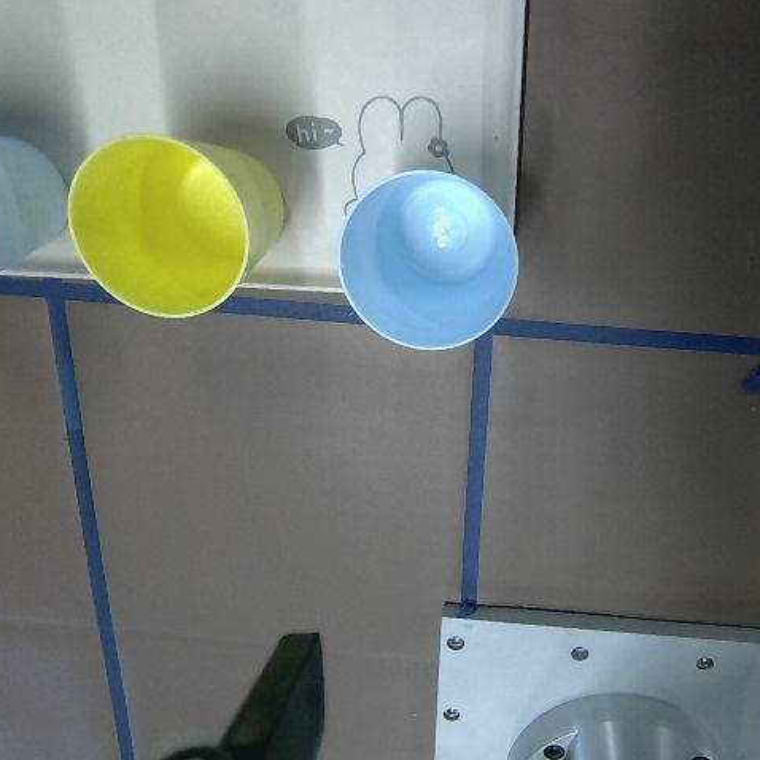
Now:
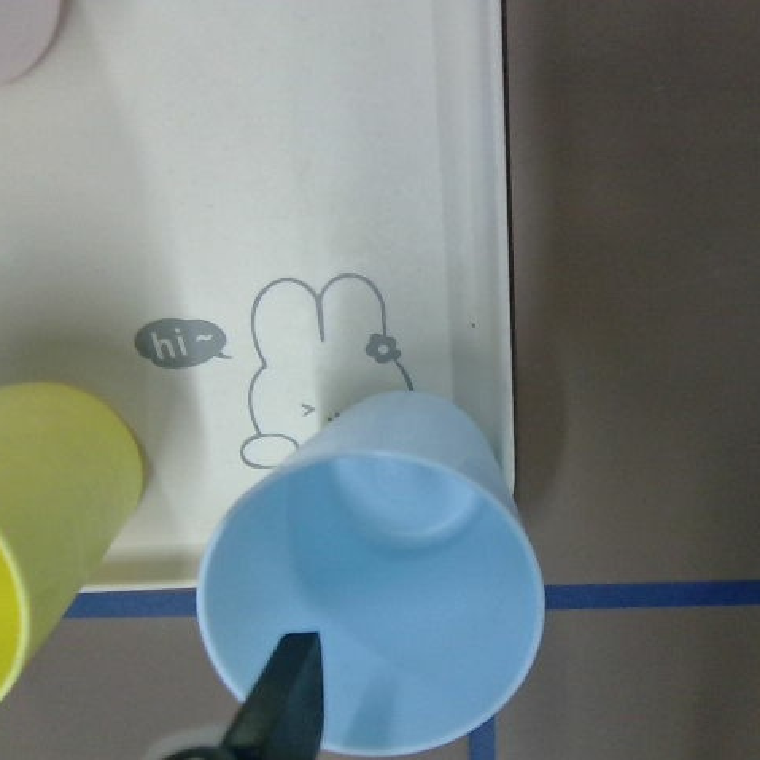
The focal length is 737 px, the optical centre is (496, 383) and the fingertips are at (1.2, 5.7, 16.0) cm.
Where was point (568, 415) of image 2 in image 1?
[552, 205]
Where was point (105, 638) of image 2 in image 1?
[247, 328]
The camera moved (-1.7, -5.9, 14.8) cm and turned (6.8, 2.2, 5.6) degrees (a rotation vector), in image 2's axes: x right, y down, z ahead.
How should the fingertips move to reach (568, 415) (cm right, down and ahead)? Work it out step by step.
In image 1: (552, 205)
Lens distortion: small
Corrected for the turn = (552, 205) rotated by (-6.8, -2.2, -5.6) degrees = (510, 292)
Disparity in y = 292 - 415 = -123 px
Pixels from centre = 292 - 383 = -91 px
Depth = (focal length * move down - pixels from centre * move ahead) / disparity = (737 * (-5.9) - (-91) * 14.8) / (-123) = (-4348.3 - (-1346.8)) / (-123) = -3001.5 / (-123) = 24.4 cm
Right of the camera = (x - centre x) * depth / focal length = (568 - 496) * 24.4 / 737 = 2.4 cm
Down from the camera = (y - centre y) * depth / focal length = (415 - 383) * 24.4 / 737 = 1.1 cm
From the fingertips = (right, down, depth) - fingertips = (2.4, 1.1, 24.4) - (1.2, 5.7, 16.0) = (1.2, -4.6, 8.4) cm
Is that point where the fingertips would close? no
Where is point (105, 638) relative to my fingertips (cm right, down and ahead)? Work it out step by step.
In image 1: (247, 328)
Lens distortion: small
Corrected for the turn = (247, 328) rotated by (-6.8, -2.2, -5.6) degrees = (215, 442)
Disparity in y = 442 - 638 = -196 px
Pixels from centre = 442 - 383 = 59 px
Depth = (focal length * move down - pixels from centre * move ahead) / disparity = (737 * (-5.9) - 59 * 14.8) / (-196) = (-4348.3 - 873.2) / (-196) = -5221.5 / (-196) = 26.6 cm
Right of the camera = (x - centre x) * depth / focal length = (105 - 496) * 26.6 / 737 = -14.1 cm
Down from the camera = (y - centre y) * depth / focal length = (638 - 383) * 26.6 / 737 = 9.2 cm
From the fingertips = (right, down, depth) - fingertips = (-14.1, 9.2, 26.6) - (1.2, 5.7, 16.0) = (-15.3, 3.5, 10.6) cm
Is that point where the fingertips would close? no
